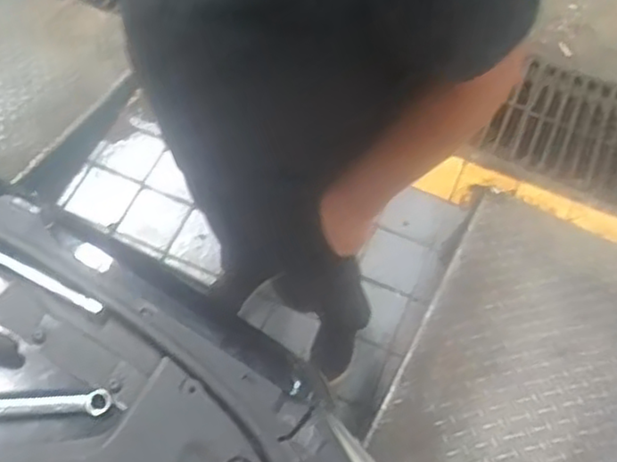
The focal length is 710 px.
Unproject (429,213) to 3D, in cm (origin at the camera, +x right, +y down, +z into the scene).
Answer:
(31.5, -4.5, 187.2)

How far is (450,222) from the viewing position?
186.1 centimetres

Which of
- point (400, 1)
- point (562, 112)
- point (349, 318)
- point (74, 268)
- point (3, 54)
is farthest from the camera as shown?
point (562, 112)

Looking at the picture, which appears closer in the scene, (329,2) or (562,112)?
(329,2)

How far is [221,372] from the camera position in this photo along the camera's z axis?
2.493ft

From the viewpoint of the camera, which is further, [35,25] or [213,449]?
[35,25]

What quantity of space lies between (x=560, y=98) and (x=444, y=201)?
1.988 ft

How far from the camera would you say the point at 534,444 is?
1489 mm

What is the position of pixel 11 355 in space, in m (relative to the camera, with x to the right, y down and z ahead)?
(-0.310, 0.130, 0.722)

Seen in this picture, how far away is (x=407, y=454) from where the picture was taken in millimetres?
1438

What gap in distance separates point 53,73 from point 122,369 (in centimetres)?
145.6

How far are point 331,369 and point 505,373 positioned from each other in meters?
0.388

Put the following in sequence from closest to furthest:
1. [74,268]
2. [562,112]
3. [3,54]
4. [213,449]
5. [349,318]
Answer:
[213,449], [74,268], [349,318], [3,54], [562,112]

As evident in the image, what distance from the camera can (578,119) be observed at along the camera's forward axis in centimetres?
221.4

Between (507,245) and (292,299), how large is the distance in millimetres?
645

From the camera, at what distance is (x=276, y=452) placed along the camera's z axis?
720mm

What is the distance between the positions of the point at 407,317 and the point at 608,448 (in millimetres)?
530

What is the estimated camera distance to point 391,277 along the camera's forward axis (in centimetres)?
186.1

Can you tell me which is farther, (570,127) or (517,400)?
(570,127)

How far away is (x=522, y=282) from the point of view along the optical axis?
1.745 meters

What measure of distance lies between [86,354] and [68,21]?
1563 millimetres

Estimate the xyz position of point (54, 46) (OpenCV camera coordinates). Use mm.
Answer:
(-725, -526, 2013)

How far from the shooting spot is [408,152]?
2.670 ft
